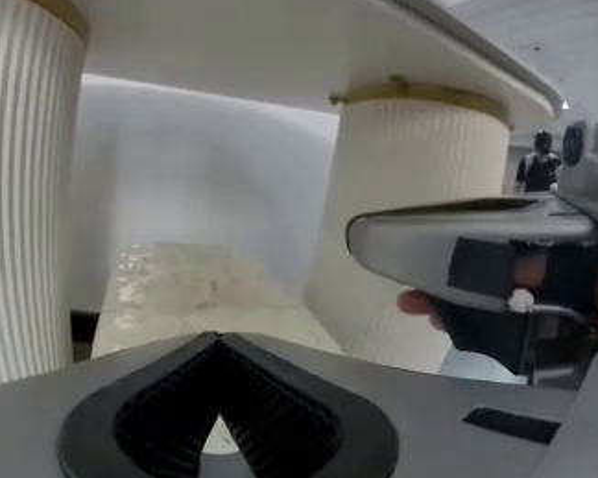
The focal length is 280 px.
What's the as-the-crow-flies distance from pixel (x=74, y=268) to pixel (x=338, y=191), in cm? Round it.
About 67 centimetres
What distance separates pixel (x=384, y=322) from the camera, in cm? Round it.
About 42 centimetres
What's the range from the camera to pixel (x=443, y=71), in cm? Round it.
About 29 centimetres
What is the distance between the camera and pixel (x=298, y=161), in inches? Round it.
About 31 inches
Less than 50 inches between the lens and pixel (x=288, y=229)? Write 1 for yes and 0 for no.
1
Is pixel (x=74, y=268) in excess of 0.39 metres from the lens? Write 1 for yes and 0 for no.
1
